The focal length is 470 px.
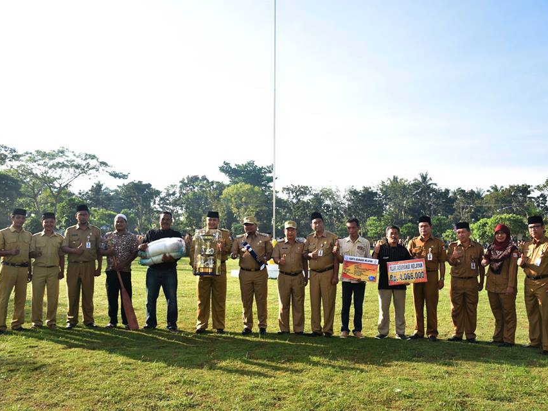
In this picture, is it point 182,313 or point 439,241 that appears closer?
point 439,241

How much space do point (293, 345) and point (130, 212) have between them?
252 ft

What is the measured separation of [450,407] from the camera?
197 inches

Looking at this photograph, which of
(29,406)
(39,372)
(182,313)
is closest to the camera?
(29,406)

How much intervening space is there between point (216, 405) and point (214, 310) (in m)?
3.73

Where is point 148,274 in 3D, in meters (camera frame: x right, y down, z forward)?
(-2.43, 1.34, 9.10)

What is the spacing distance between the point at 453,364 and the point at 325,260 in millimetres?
2806

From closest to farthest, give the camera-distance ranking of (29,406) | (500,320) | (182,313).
(29,406) < (500,320) < (182,313)

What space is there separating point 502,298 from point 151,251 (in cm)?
628

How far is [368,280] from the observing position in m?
8.36

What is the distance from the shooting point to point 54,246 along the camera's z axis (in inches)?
359

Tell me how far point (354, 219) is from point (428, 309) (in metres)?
2.07

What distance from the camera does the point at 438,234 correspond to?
59.1 m

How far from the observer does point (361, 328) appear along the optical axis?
8.39 meters

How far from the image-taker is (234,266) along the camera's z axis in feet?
89.7

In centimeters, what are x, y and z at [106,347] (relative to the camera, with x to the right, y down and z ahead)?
(-268, 226, 752)

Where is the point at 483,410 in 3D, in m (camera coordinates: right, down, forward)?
(2.24, 2.19, 4.93)

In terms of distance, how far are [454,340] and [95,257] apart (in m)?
6.94

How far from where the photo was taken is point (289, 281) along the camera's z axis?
8.65 metres

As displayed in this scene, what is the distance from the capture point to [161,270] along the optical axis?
29.3 feet

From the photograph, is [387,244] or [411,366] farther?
[387,244]

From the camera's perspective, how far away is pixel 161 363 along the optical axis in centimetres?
660

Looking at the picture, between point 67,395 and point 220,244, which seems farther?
point 220,244
